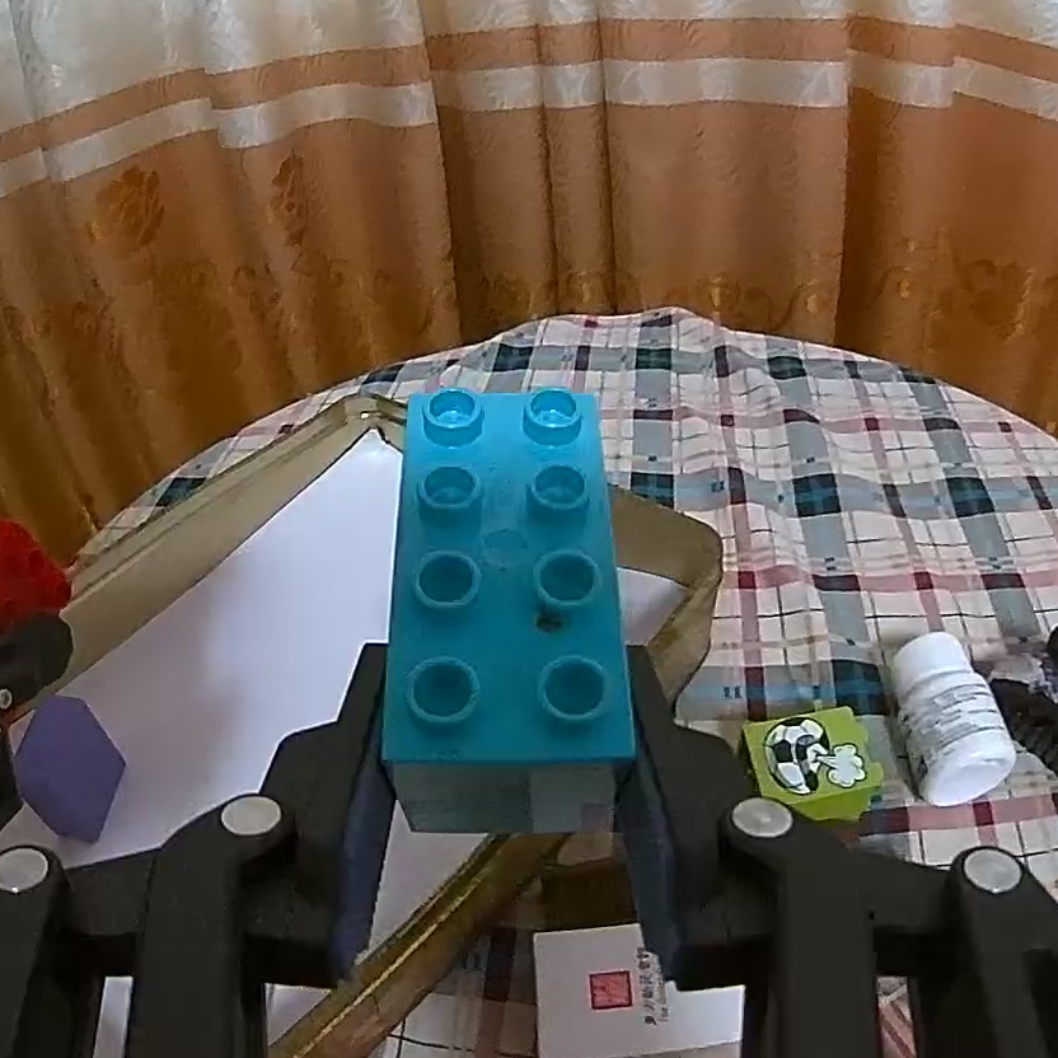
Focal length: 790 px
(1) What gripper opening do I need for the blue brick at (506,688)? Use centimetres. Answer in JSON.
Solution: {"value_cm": 3.0}
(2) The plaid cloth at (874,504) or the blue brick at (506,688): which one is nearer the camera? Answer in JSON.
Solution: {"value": "blue brick"}
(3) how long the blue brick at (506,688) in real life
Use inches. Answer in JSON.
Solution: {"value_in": 2.6}
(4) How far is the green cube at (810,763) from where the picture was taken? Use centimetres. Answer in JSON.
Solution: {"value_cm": 21.3}
